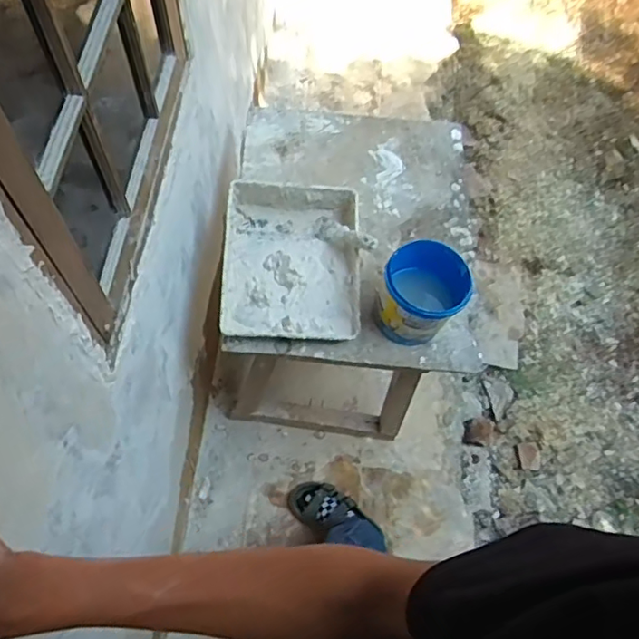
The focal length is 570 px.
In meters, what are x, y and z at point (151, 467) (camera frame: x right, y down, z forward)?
(-0.332, 0.292, 1.106)

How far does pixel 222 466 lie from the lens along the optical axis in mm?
1554

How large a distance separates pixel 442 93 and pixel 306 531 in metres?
1.844

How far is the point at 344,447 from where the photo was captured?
163.1 cm

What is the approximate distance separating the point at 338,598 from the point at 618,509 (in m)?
1.703

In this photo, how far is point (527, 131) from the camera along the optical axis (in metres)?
2.509

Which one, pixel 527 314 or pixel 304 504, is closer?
pixel 304 504

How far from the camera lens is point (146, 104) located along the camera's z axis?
94.2cm

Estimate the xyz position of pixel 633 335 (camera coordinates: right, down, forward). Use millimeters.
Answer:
(1107, 61, 2065)

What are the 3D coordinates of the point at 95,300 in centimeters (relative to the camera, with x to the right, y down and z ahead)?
(-30.6, -2.5, 77.1)

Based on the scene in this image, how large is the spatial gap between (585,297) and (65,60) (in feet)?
6.411

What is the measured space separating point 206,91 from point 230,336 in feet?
1.869

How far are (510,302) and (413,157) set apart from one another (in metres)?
0.849

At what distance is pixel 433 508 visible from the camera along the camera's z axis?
5.127 ft

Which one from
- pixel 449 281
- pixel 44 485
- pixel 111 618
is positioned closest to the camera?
pixel 111 618

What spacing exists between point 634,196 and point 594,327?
705mm

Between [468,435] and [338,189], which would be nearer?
[338,189]

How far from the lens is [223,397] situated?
163.2cm

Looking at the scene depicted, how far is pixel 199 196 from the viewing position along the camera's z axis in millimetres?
1309

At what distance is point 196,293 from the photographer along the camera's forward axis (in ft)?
4.503

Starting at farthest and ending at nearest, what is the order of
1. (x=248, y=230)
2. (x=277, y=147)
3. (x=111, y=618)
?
(x=277, y=147), (x=248, y=230), (x=111, y=618)

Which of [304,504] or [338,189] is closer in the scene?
[338,189]

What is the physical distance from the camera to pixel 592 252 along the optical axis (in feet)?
7.285
